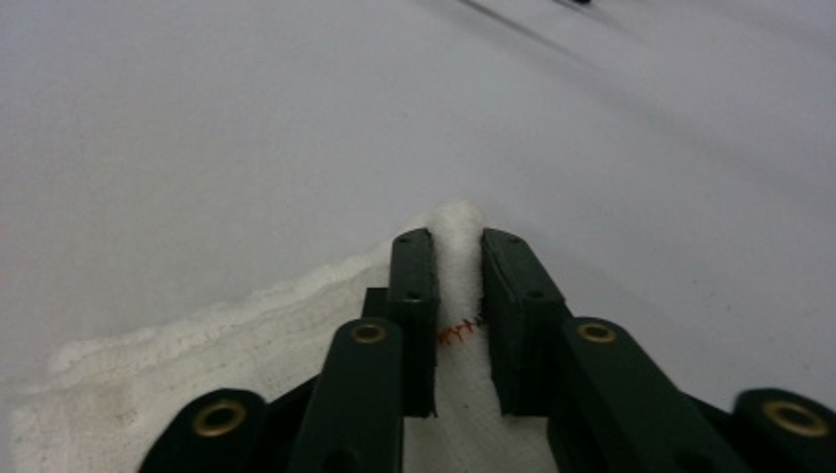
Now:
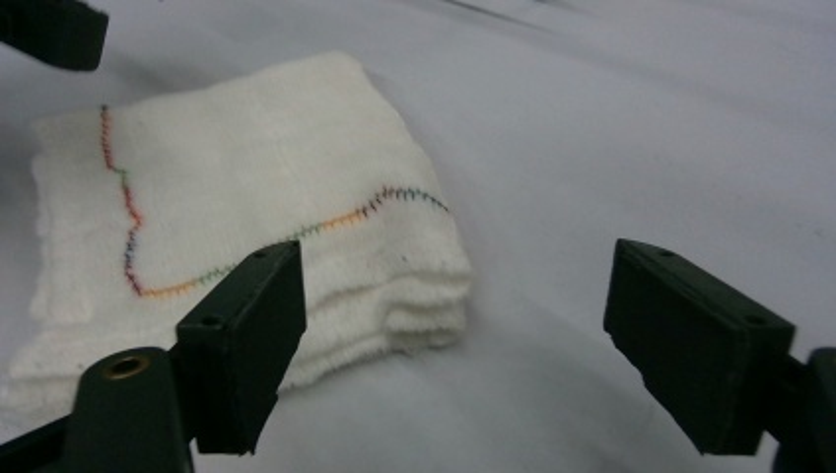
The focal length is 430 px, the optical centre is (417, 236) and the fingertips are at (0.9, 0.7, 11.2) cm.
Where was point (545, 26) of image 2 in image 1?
[571, 48]
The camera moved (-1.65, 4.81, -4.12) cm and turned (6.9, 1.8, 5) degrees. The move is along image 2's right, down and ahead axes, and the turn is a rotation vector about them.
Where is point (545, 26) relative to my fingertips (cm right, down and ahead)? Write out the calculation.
Same point in image 1: (571, 48)
Lens distortion: small
With the camera's turn undone = (571, 48) rotated by (-6.9, -1.8, -5) degrees = (536, 97)
Parallax in y = 97 - 26 = 71 px
Pixels from centre = 97 - 236 = -139 px
Depth = (focal length * move down - pixels from centre * move ahead) / parallax = (430 * 4.81 - (-139) * (-4.12)) / 71 = (2068.3 - 572.68) / 71 = 1495.62 / 71 = 21.1 cm
Right of the camera = (x - centre x) * depth / focal length = (545 - 417) * 21.1 / 430 = 6.3 cm
Down from the camera = (y - centre y) * depth / focal length = (26 - 236) * 21.1 / 430 = -10.3 cm
From the fingertips = (right, down, depth) - fingertips = (6.3, -10.3, 21.1) - (0.9, 0.7, 11.2) = (5.4, -11.0, 9.9) cm
Would closing now pinch that exact spot? no
